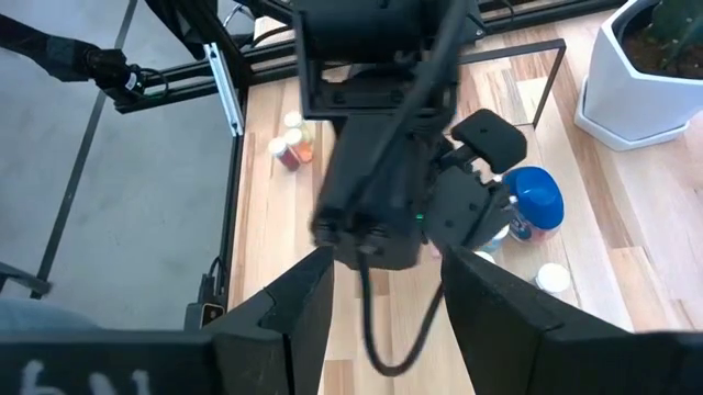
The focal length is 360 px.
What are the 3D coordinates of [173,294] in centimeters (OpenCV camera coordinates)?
(-75.4, 39.3, 146.4)

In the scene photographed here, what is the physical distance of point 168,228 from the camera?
62.71 inches

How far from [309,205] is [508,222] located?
339 millimetres

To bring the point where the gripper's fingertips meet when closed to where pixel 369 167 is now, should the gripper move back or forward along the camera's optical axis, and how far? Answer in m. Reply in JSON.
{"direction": "forward", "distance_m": 0.058}

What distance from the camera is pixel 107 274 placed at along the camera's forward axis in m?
1.567

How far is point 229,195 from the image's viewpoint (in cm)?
58.0

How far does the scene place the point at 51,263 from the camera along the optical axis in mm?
1654

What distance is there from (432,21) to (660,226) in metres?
0.420

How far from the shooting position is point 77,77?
0.597 meters

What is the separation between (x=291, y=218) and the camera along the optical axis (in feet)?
1.761

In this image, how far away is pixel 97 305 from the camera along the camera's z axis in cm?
151.9

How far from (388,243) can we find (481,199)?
100mm

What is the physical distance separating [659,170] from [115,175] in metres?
2.088

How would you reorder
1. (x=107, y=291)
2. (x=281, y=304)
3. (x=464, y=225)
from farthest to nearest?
(x=107, y=291) > (x=464, y=225) > (x=281, y=304)

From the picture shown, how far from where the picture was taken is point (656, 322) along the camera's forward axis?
1.247ft

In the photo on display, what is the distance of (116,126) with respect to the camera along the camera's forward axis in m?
1.932

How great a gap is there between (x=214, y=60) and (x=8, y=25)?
283 millimetres

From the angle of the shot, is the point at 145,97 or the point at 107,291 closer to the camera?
the point at 145,97

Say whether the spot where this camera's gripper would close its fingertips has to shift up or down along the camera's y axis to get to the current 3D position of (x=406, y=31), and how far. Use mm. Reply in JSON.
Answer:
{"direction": "up", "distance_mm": 98}

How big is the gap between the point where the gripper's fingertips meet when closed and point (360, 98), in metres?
0.108

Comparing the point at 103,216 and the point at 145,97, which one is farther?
the point at 103,216

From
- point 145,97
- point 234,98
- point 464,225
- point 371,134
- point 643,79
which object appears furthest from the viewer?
point 145,97

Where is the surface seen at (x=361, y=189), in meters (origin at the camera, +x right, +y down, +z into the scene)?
(0.003, -0.005, 0.164)

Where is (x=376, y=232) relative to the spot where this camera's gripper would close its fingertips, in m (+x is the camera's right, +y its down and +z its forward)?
(0.000, -0.002, 0.069)

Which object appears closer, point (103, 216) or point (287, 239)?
point (287, 239)

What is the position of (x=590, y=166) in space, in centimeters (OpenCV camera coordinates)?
(30.8, -4.4, 46.4)

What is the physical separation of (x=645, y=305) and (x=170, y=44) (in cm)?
235.8
